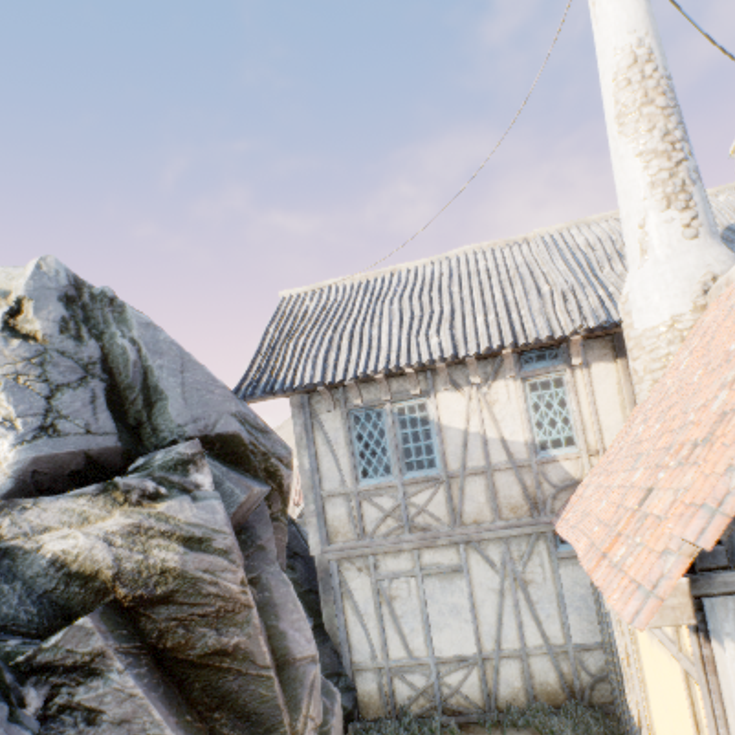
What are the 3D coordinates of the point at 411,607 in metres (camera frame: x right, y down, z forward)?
(0.73, 4.02, 9.37)

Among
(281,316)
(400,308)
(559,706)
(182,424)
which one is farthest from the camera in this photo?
(281,316)

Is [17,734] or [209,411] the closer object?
[17,734]

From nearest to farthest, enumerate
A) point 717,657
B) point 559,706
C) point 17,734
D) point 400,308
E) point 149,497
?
point 717,657 → point 17,734 → point 149,497 → point 559,706 → point 400,308

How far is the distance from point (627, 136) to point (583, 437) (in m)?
4.52

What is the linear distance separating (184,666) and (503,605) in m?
5.58

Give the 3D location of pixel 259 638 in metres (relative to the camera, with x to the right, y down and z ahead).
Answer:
(-1.03, 2.61, 5.38)

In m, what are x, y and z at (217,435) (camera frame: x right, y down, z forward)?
(-1.73, 0.81, 6.75)

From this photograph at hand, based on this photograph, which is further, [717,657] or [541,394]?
[541,394]

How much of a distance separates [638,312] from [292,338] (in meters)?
6.38

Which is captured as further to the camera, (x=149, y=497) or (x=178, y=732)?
(x=149, y=497)

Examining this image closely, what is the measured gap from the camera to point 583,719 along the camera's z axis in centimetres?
780

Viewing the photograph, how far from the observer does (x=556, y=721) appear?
7.96 m

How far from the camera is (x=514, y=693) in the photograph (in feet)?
28.6

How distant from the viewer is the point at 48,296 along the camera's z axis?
22.5ft

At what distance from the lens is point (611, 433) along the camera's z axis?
29.9 feet

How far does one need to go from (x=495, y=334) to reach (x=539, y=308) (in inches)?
38.4

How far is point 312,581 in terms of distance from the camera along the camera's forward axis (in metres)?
9.99

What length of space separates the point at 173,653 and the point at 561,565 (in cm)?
620

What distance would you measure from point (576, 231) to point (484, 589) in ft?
24.8

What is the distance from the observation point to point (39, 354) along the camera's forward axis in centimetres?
622

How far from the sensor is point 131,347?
6.92 metres

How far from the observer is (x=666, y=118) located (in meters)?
8.82
